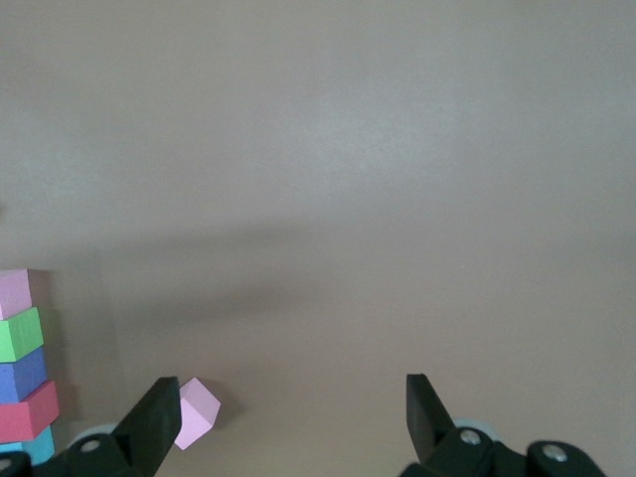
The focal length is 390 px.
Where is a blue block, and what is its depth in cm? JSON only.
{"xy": [23, 377], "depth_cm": 54.3}
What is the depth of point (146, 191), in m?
0.559
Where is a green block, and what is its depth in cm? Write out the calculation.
Location: (21, 332)
Edge pixels: (15, 316), (22, 356)
Span in pixels = √((22 − 15)² + (356 − 316)²) = 41 px
Real span ≈ 5.9 cm
Depth = focal length × real span ÷ span in pixels = 390 × 5.9 ÷ 41 = 56.1 cm
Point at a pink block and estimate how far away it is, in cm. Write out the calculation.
Location: (14, 280)
Edge pixels: (15, 270), (15, 314)
Span in pixels = 314 − 270 = 44 px
Real span ≈ 6.2 cm
Depth = focal length × real span ÷ span in pixels = 390 × 6.2 ÷ 44 = 55.0 cm
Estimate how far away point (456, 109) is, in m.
0.553
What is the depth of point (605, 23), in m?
0.537
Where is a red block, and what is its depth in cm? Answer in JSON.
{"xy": [25, 417], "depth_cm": 53.4}
